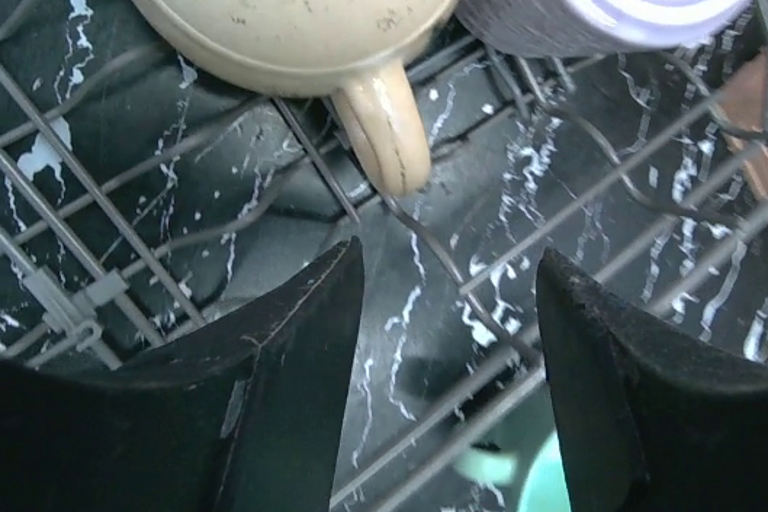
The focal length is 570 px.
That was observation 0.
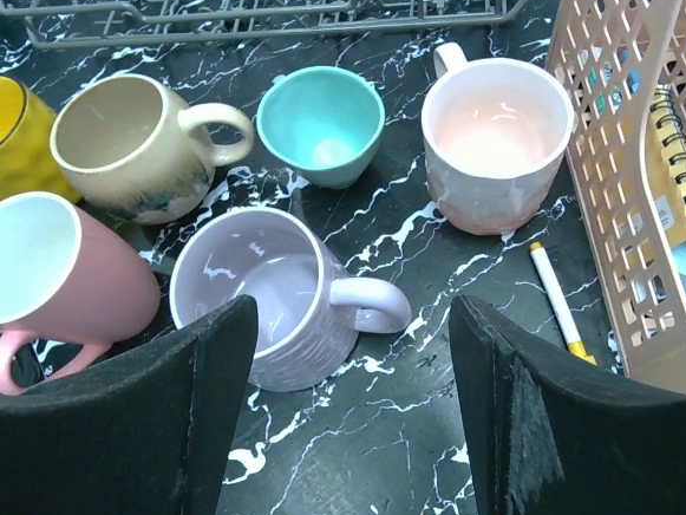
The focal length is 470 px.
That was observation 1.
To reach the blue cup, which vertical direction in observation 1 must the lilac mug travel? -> Up
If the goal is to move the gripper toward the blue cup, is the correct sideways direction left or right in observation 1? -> Left
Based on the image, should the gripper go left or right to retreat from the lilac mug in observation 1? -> Right
